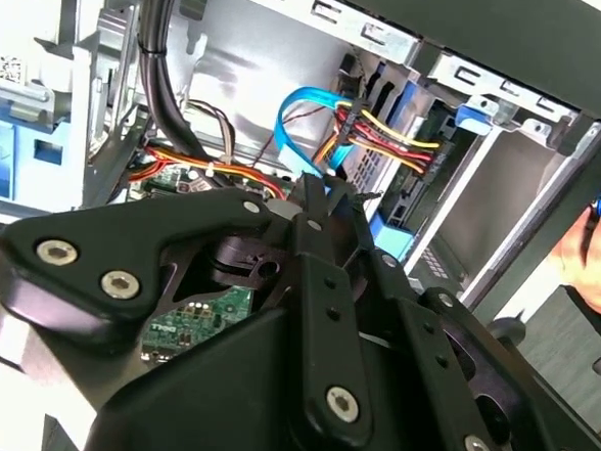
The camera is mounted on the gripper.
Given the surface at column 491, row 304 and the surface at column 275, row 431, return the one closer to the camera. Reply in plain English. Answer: It looks like the surface at column 275, row 431 is nearer.
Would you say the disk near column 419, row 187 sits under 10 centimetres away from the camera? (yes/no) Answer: no
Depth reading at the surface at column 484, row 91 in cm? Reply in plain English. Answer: Around 18.3 centimetres.
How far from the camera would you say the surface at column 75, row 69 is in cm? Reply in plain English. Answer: Around 13.2 centimetres.
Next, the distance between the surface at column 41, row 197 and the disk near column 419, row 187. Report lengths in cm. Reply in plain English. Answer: About 18.7 centimetres apart.
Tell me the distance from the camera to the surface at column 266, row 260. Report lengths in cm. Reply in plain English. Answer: I'd estimate 11.5 centimetres.
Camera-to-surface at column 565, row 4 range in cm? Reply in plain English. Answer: 16.3 centimetres, roughly.
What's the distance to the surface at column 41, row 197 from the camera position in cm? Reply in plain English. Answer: Approximately 17.9 centimetres.
